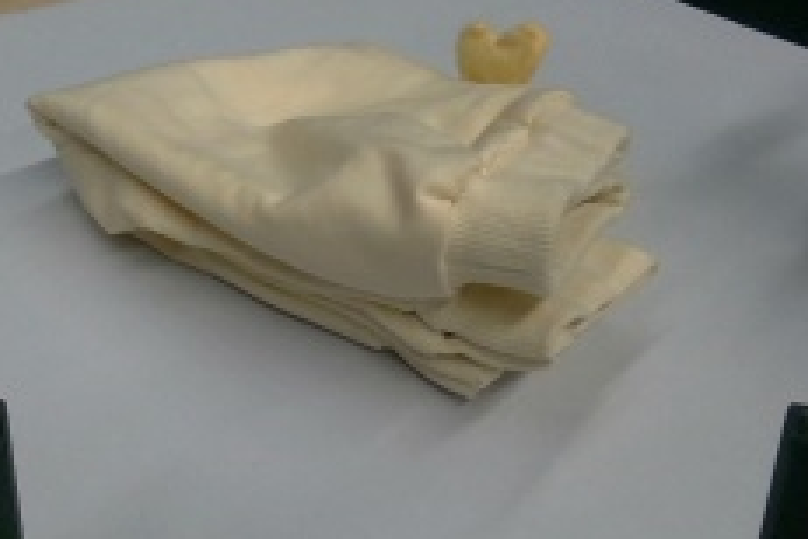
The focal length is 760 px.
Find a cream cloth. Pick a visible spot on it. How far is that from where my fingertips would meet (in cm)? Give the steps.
Where the fingertips would meet: pixel (386, 428), depth ≈ 11.4 cm
Cream cloth: pixel (397, 194), depth ≈ 20.4 cm
Forward = object depth - fingertip depth = 20.4 - 11.4 = 9.0 cm
Right of the fingertips ≈ 1.1 cm
Down from the fingertips ≈ -5.7 cm
Distance = sqrt(forward^2 + right^2 + down^2) = sqrt(9.0^2 + 1.1^2 + (-5.7)^2) = 10.7 cm
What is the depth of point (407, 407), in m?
0.243
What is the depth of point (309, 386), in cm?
24.5
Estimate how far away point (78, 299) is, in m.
0.264
